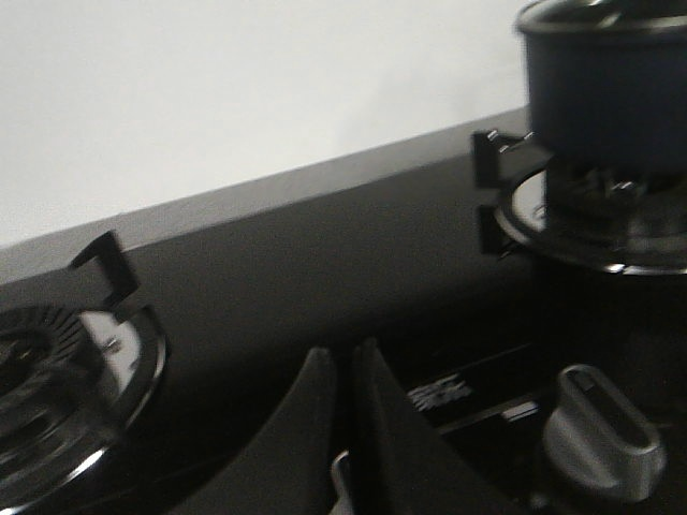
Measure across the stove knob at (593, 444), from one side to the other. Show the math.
Real size ≈ 4.2 cm
Edges: (559, 478), (634, 406)
Size in the image = √((634 − 559)² + (478 − 406)²) = 104 px
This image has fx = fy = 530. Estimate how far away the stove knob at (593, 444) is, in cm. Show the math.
Distance from the camera = focal length × real size ÷ size in the image = 530 × 4.2 ÷ 104 = 21.4 cm
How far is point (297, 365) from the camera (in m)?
0.310
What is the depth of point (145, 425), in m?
0.287
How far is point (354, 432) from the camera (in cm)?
10.1
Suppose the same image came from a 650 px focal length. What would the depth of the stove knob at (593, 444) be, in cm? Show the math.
Distance from the camera = focal length × real size ÷ size in the image = 650 × 4.2 ÷ 104 = 26.2 cm
